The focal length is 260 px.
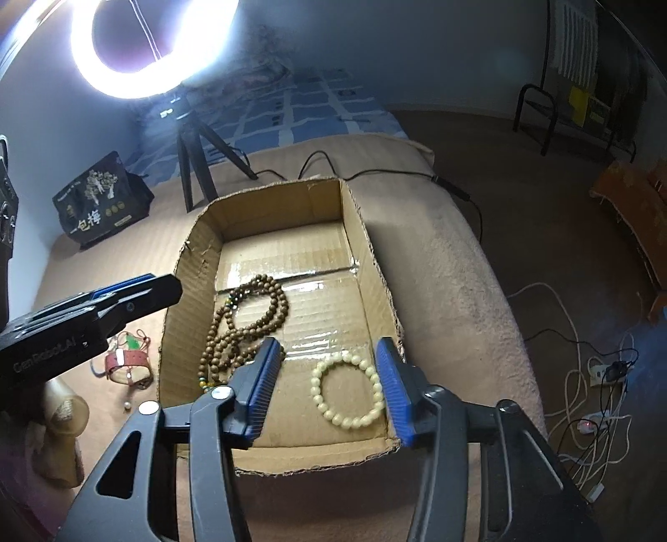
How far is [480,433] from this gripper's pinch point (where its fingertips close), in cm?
8.5

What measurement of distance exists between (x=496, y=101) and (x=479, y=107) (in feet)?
0.524

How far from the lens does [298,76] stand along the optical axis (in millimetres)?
1008

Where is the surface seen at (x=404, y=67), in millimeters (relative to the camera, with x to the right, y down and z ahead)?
(457, -1249, 1104)

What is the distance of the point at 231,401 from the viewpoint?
2.77 inches

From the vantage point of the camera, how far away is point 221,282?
27.2 centimetres

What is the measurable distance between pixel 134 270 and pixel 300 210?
0.285m

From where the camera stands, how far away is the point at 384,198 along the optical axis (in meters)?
0.334

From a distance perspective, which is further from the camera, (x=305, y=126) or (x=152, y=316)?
(x=305, y=126)

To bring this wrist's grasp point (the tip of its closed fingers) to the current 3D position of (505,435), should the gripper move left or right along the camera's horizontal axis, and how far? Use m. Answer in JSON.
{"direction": "right", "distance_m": 0.051}

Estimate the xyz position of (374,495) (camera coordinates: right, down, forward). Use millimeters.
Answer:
(36, 173, 145)

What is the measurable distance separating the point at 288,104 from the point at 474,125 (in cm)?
120.3

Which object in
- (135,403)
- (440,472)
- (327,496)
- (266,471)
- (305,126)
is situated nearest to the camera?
(440,472)

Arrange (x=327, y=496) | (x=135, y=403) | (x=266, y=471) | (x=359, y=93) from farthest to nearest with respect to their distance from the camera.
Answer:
(x=359, y=93)
(x=135, y=403)
(x=327, y=496)
(x=266, y=471)

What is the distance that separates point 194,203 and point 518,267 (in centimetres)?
84.6

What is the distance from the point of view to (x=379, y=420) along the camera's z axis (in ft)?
0.572

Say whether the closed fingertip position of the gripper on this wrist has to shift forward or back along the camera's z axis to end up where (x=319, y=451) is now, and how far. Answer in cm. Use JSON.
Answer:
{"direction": "forward", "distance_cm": 2.9}

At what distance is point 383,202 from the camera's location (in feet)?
1.076

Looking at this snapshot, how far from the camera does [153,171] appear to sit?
559 mm

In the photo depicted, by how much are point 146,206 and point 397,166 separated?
18.92 inches

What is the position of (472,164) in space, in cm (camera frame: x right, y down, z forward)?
(64.8, -50.7, 94.4)

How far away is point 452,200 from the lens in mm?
334

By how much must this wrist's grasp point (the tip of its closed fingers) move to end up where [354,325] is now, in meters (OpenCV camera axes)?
(0.023, 0.008, 0.100)

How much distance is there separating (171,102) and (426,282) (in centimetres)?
37.9

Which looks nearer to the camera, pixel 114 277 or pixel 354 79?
pixel 114 277

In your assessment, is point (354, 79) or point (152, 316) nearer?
point (152, 316)

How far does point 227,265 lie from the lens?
0.285m
